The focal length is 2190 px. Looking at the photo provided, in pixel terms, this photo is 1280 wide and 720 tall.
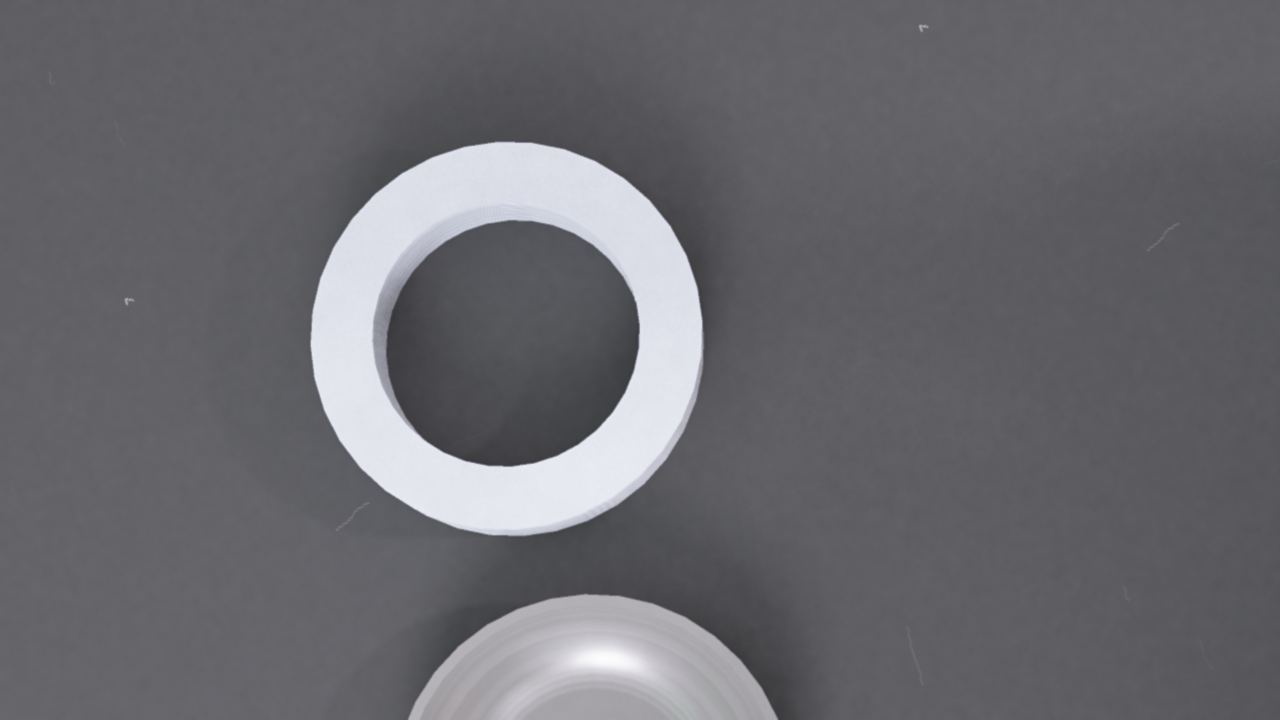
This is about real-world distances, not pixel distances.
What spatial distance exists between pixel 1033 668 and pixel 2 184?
336 millimetres

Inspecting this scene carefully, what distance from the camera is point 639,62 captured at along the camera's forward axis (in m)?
0.65

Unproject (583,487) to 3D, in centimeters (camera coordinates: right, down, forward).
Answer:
(-1.6, 3.6, 61.1)

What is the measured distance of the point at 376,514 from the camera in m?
0.64

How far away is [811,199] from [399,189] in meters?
0.12

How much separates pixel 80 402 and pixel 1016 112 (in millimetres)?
289

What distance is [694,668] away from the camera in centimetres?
61.4

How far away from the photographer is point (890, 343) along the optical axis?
637mm

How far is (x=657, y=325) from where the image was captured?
0.62 meters

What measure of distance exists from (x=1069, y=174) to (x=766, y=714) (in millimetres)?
181

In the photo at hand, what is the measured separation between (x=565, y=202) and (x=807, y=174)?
0.07 meters

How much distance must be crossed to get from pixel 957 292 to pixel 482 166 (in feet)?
0.47

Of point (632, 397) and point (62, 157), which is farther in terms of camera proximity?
point (62, 157)

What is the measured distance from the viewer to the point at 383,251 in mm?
624

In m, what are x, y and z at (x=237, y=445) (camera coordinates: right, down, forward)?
(-0.118, 0.025, 0.642)

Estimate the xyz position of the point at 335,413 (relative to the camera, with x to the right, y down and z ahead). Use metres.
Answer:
(-0.086, 0.015, 0.618)

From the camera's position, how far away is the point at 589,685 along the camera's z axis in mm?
622

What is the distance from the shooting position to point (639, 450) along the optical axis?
61.2 cm

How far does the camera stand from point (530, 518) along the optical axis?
0.61 meters
